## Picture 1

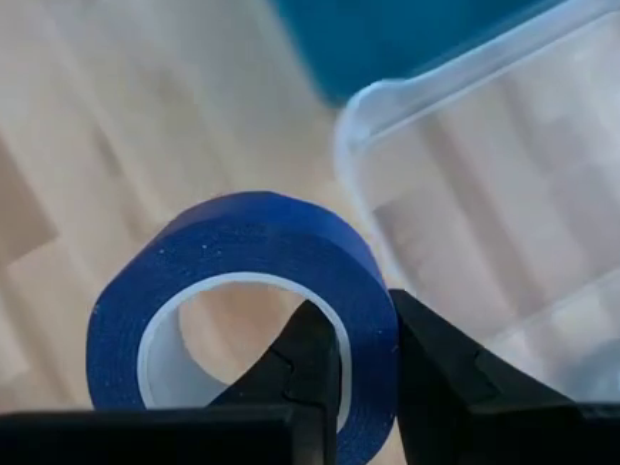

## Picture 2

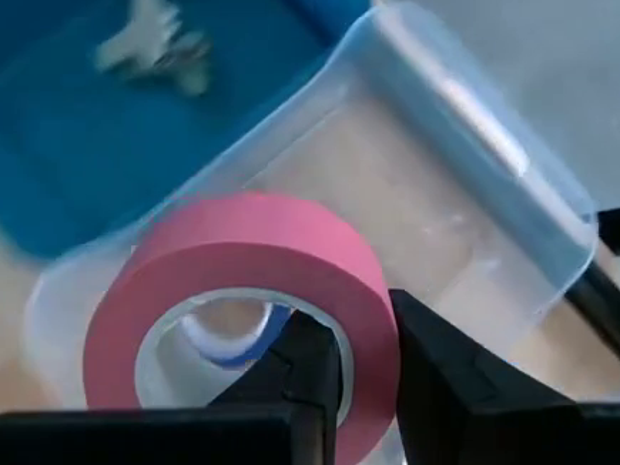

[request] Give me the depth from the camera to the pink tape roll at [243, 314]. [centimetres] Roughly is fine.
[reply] 24
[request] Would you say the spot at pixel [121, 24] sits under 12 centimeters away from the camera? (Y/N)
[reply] N.
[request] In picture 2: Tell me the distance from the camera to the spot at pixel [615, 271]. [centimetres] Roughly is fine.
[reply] 26
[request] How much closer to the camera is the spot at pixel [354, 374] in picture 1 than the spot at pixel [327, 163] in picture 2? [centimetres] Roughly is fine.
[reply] 17
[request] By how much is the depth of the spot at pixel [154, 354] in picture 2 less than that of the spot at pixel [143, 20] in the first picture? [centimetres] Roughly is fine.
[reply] 13
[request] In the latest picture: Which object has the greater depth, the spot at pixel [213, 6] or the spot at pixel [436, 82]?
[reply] spot at pixel [213, 6]
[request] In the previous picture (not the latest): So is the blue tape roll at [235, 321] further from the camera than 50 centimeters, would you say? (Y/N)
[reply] N.
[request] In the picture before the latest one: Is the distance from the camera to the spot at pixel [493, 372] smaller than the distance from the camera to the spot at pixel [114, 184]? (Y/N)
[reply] Y.
